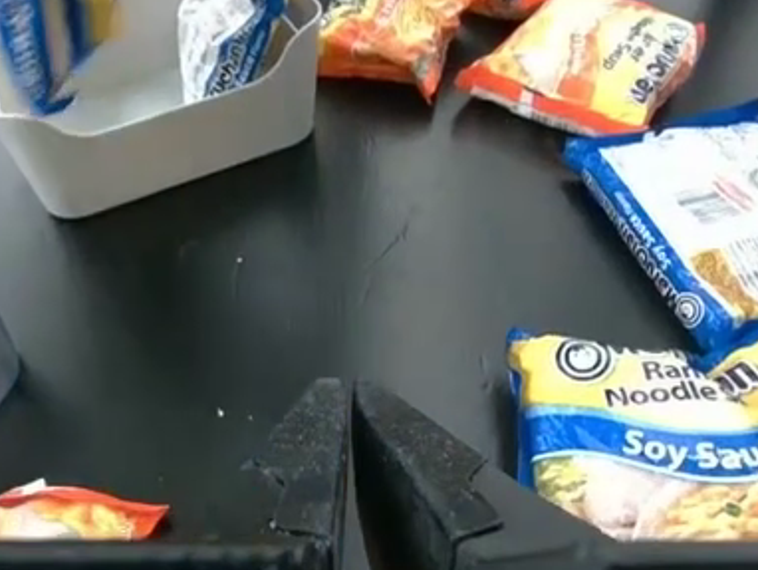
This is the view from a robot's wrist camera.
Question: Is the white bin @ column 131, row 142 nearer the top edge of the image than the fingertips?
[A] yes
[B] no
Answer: A

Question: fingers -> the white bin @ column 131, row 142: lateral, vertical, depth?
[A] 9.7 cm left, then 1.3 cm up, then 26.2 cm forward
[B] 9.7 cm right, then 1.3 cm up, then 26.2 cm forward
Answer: A

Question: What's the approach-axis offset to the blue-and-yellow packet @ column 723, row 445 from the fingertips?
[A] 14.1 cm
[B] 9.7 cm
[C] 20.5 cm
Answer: B

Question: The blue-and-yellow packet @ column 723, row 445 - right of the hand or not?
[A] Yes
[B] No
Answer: A

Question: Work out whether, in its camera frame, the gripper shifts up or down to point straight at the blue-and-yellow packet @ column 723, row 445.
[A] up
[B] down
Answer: B

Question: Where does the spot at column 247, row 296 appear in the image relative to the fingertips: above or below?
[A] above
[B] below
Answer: A

